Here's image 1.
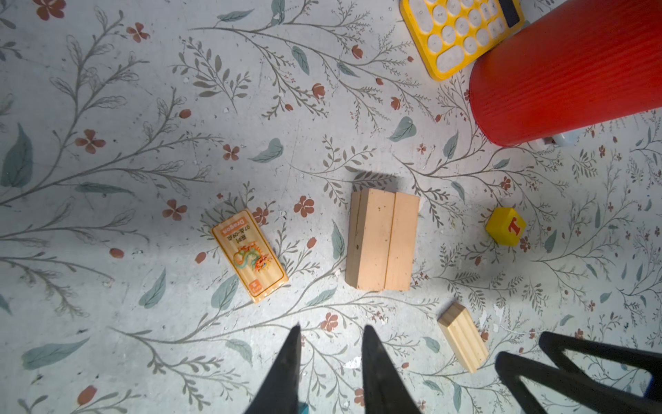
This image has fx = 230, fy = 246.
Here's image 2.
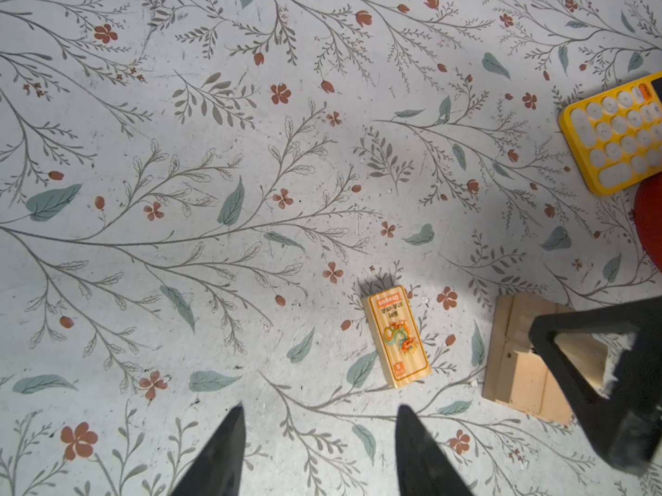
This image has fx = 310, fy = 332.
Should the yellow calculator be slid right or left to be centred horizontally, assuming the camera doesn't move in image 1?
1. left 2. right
1
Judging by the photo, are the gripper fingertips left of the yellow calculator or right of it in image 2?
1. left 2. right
1
